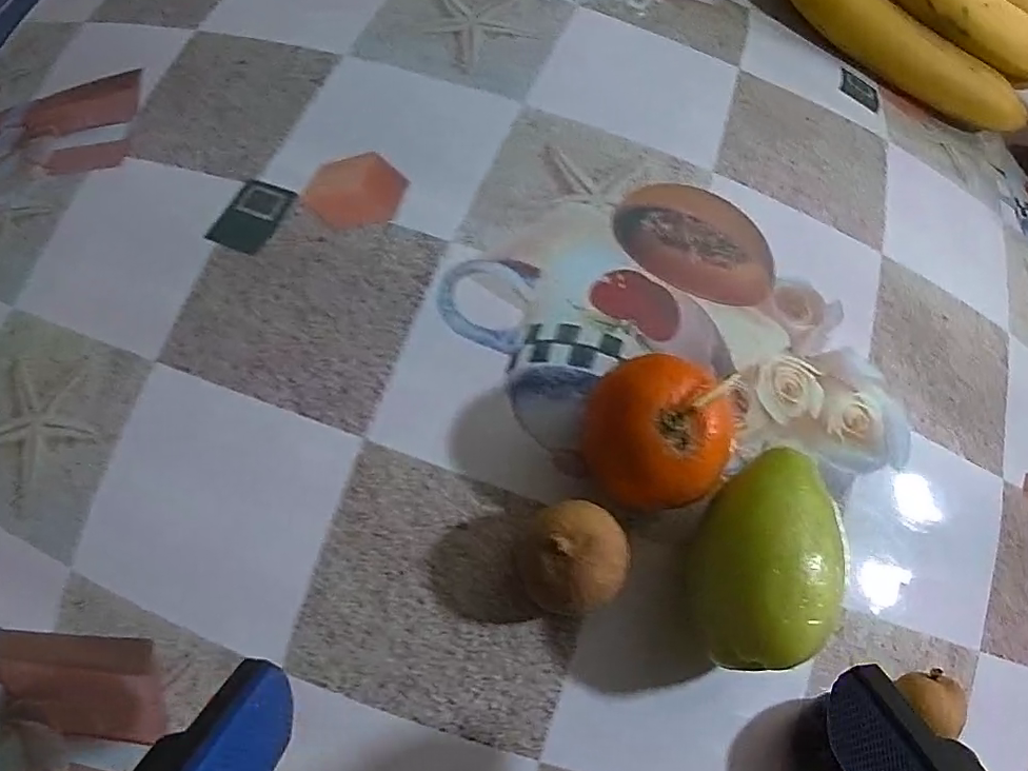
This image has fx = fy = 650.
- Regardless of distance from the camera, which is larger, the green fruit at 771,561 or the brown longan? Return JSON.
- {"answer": "green fruit"}
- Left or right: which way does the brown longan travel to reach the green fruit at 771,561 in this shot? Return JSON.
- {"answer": "right"}
